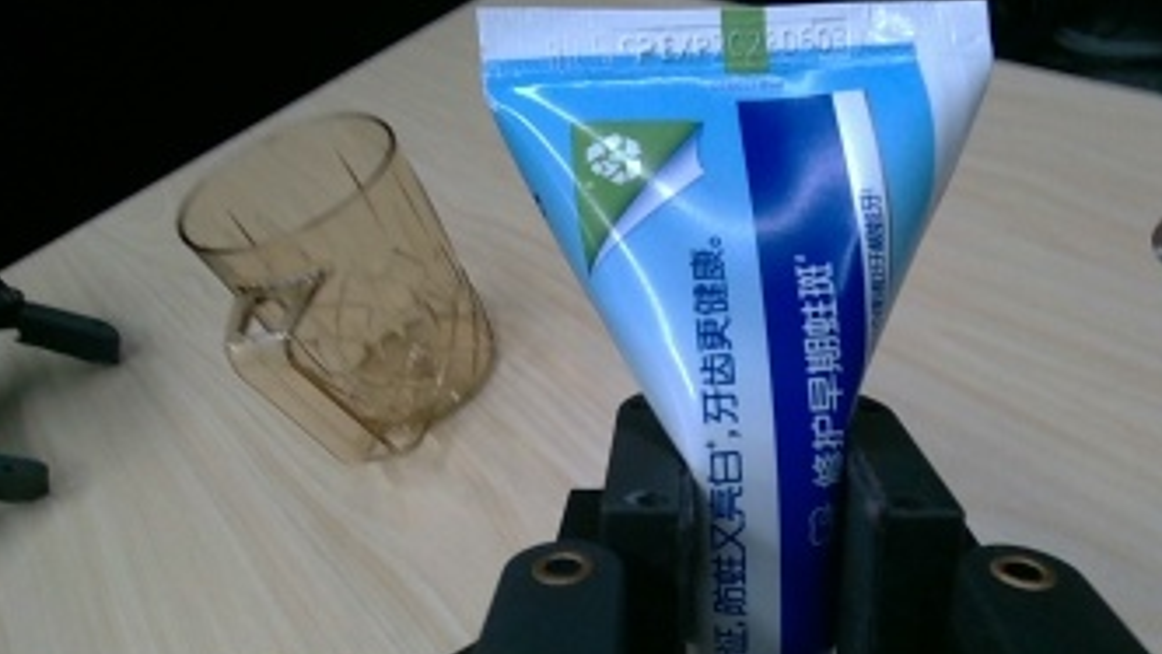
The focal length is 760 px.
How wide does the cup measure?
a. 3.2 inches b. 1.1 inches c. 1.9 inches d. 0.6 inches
a
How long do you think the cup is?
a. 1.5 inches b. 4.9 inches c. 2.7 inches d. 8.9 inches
b
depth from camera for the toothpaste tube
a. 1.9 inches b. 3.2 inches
b
